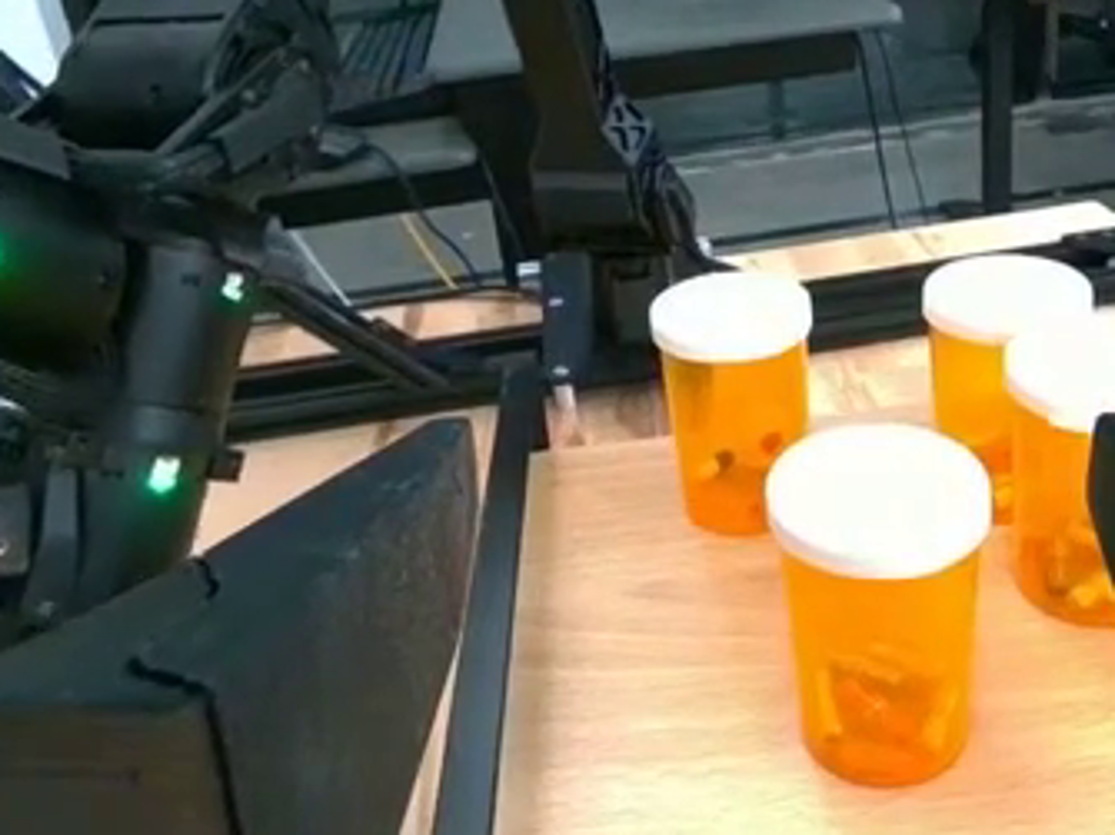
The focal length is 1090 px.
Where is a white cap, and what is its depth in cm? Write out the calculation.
Pixel: (880, 490)
Opposite edges: (767, 500), (990, 500)
Span in the image = 990 − 767 = 223 px
Real span ≈ 4.5 cm
Depth = focal length × real span / span in the image = 1090 × 4.5 / 223 = 22.0 cm
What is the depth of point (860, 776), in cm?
23.4
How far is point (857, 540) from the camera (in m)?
0.21
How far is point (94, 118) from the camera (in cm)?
30.4
